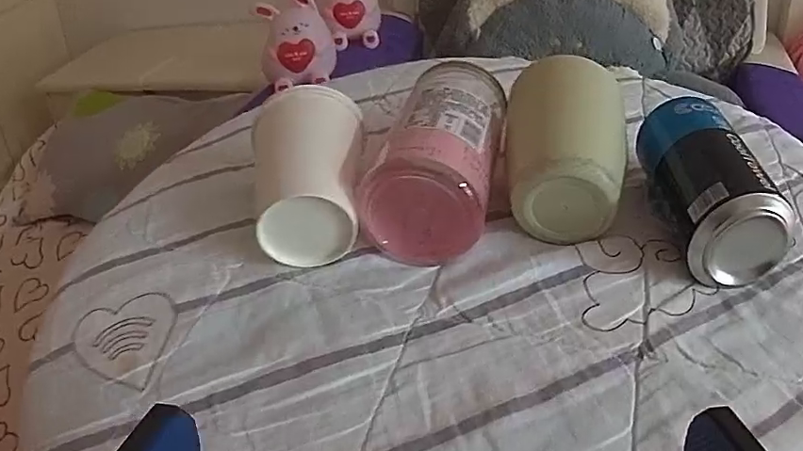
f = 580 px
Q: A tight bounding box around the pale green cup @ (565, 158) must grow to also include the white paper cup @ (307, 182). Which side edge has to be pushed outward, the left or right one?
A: left
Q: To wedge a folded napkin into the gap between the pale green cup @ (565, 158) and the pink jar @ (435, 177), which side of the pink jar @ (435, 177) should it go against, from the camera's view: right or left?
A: right
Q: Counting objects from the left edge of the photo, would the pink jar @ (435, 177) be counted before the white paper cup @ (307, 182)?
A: no
